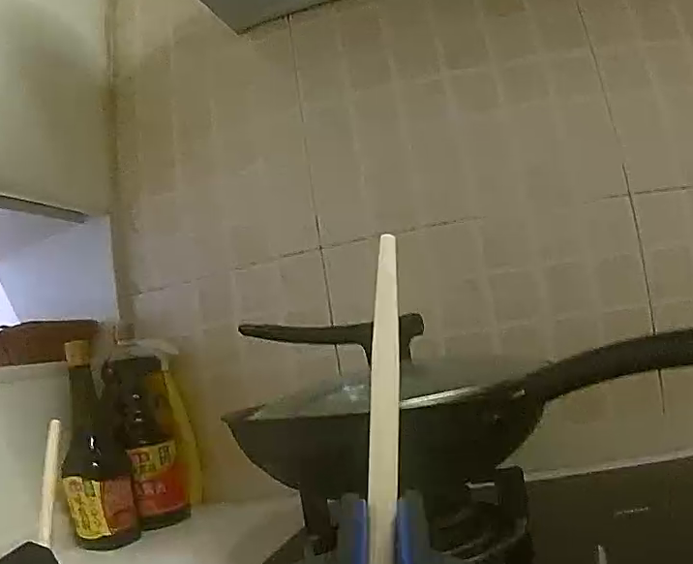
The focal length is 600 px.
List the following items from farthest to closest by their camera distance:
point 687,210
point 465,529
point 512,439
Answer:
point 687,210, point 465,529, point 512,439

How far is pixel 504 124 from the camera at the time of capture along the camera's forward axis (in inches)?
32.62

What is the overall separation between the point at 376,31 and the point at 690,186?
531mm

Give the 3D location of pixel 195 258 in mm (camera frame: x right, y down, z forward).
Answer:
(-248, -43, 956)

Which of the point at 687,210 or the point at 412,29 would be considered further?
the point at 412,29

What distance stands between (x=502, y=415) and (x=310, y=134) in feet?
2.00

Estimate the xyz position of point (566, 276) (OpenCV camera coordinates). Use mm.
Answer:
(304, -13, 788)

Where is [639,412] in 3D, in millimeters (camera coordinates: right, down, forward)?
(407, 171, 740)

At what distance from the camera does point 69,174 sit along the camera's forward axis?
89.8 cm

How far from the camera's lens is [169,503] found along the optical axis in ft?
2.54

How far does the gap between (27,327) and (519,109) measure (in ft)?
2.59

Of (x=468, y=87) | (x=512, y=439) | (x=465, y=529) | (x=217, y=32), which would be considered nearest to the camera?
(x=512, y=439)

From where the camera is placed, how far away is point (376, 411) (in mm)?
134

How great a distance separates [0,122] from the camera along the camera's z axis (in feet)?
2.47

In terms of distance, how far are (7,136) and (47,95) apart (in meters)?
0.13

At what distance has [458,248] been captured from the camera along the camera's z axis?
0.83 meters

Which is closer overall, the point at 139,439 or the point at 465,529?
the point at 465,529

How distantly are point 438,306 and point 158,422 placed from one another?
0.44m

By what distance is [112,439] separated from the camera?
2.420 ft

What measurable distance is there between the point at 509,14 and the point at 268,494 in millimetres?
841

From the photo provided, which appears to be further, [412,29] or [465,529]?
[412,29]

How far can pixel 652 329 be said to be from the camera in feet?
2.44

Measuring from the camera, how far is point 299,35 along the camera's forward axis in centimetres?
93.5
